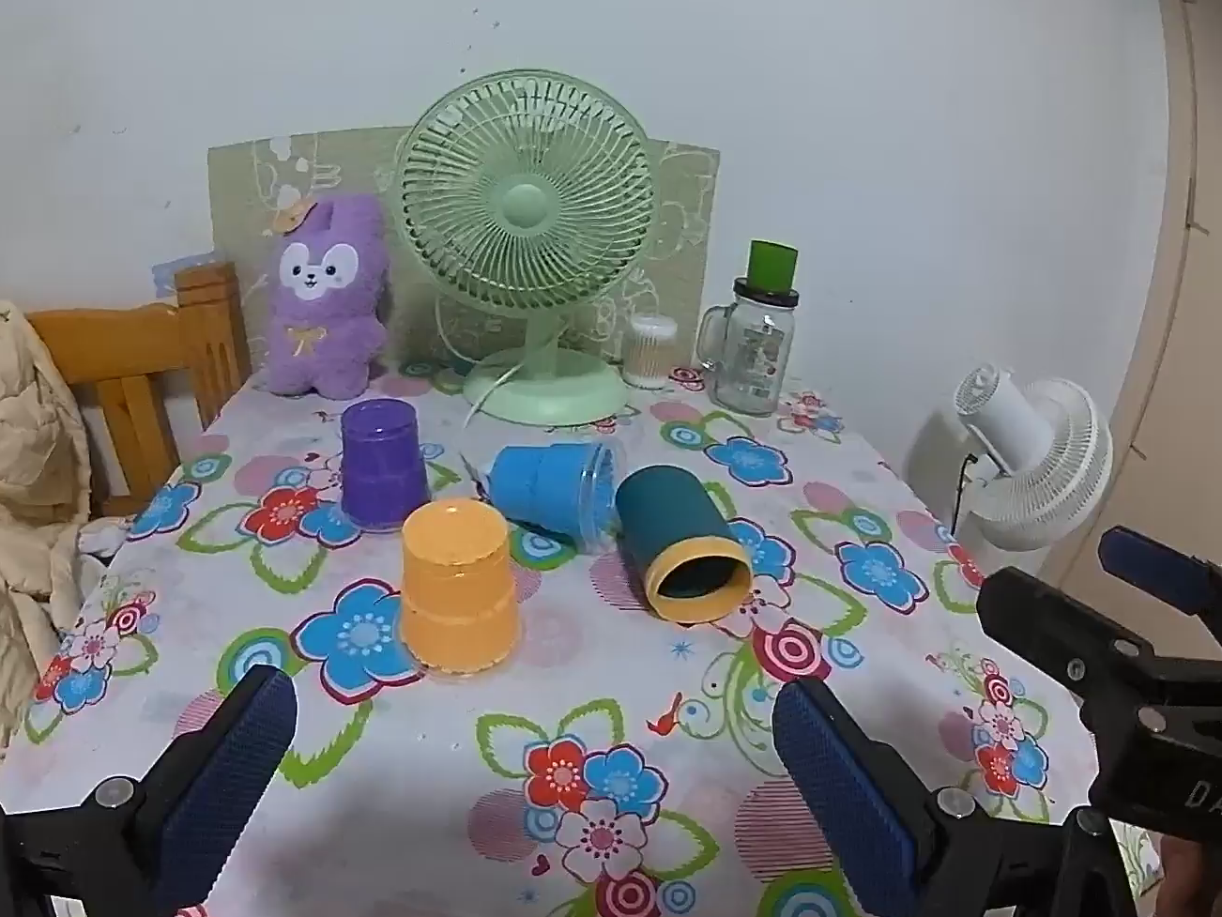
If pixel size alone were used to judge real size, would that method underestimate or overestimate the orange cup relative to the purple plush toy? overestimate
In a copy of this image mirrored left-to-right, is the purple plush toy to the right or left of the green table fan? right
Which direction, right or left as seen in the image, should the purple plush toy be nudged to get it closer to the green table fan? right
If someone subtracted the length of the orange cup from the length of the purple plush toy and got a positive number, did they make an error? no
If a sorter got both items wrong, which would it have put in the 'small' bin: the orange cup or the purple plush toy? the purple plush toy
